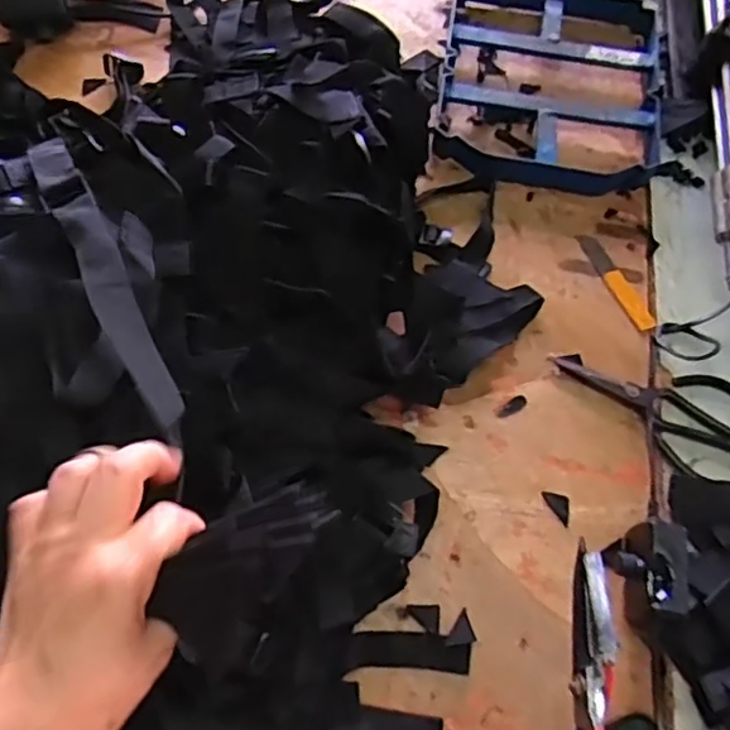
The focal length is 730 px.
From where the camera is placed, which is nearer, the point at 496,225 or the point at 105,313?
the point at 105,313

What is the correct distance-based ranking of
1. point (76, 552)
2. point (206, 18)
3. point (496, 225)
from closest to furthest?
1. point (76, 552)
2. point (496, 225)
3. point (206, 18)

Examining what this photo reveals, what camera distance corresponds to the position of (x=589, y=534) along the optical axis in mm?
601

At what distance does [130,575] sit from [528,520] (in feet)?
1.239

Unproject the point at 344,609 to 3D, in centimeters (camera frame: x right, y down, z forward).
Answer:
(-1.5, 17.0, 50.8)

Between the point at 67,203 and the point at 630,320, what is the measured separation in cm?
48.5

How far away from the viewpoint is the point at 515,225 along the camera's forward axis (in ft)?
2.323

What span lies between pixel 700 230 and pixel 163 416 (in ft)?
1.779

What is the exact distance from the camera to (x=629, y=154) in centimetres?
74.2

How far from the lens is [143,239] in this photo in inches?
19.43

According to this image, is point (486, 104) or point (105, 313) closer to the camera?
point (105, 313)

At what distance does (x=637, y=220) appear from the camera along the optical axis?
0.713 metres

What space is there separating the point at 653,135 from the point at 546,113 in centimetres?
10.5

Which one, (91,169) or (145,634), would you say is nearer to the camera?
(145,634)

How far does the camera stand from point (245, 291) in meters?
0.518

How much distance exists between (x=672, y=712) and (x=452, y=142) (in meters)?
0.522

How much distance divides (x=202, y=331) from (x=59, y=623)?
27.5 centimetres

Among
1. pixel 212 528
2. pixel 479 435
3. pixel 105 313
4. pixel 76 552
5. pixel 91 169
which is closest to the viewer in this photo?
pixel 76 552

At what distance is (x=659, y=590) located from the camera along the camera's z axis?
21.35 inches

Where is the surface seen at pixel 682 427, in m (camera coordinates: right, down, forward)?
(0.270, 0.053, 0.633)

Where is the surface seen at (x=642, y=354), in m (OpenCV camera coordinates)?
(0.244, -0.010, 0.653)

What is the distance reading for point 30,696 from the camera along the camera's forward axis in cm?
28.6

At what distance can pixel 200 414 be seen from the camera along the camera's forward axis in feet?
1.591
